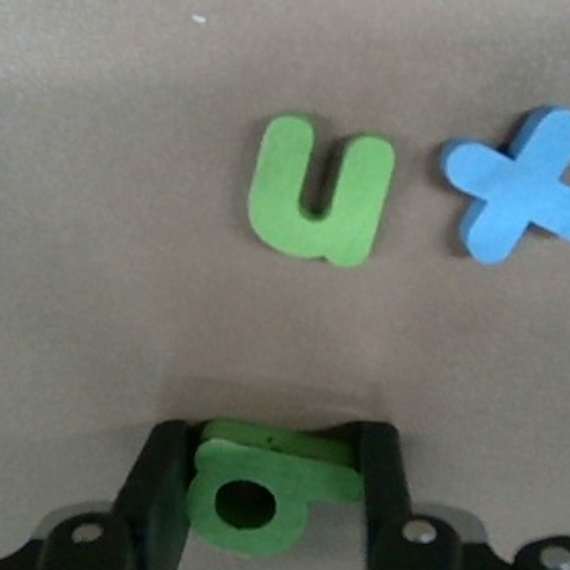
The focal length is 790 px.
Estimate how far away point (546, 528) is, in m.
0.159
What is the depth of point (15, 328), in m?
0.151
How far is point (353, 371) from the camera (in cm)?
15.2
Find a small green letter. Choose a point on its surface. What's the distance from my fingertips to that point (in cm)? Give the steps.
Where the fingertips would meet: pixel (272, 500), depth ~ 16.4 cm
Small green letter: pixel (336, 235), depth ~ 13.9 cm
Ahead = object depth - fingertip depth = 13.9 - 16.4 = -2.5 cm
Right of the fingertips ~ 1.3 cm
Down from the fingertips ~ -5.6 cm
Distance = sqrt(ahead**2 + right**2 + down**2) = sqrt((-2.5)**2 + 1.3**2 + (-5.6)**2) = 6.3 cm
